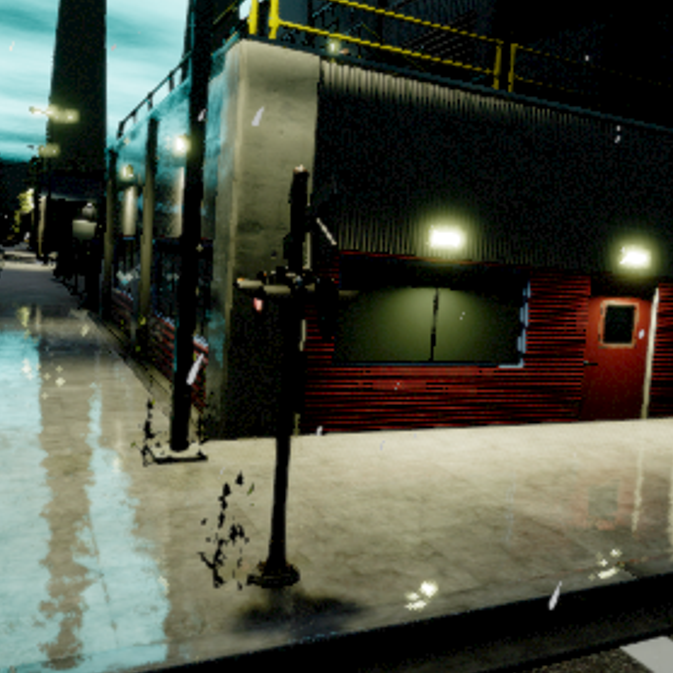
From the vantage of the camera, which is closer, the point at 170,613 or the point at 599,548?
the point at 170,613

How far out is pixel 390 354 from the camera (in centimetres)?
1113

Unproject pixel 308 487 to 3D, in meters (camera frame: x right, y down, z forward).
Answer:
(-0.22, 1.55, 8.22)

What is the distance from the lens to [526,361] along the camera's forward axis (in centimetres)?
1178

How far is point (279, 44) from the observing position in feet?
31.8

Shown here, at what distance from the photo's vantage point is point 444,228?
10907mm

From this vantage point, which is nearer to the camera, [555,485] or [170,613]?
[170,613]

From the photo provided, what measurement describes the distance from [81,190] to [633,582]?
85.0 metres

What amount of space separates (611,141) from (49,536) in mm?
9577

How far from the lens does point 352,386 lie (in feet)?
35.6

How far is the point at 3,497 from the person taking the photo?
773cm

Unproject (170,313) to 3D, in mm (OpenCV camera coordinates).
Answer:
(-2971, -446, 15699)

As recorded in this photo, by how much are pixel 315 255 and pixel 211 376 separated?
2063 millimetres

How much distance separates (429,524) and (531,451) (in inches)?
133

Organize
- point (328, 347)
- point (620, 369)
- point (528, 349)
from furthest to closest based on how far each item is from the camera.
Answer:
point (620, 369) > point (528, 349) > point (328, 347)

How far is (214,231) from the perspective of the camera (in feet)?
38.7

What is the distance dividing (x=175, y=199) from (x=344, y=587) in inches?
415

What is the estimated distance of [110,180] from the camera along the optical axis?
24693 mm

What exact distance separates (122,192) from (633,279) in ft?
50.9

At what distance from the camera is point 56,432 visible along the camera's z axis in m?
10.3

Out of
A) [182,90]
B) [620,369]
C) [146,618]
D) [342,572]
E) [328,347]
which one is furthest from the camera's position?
[182,90]

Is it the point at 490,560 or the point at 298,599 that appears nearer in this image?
the point at 298,599

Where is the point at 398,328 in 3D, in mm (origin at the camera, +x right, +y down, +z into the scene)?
(943, -120, 11115)
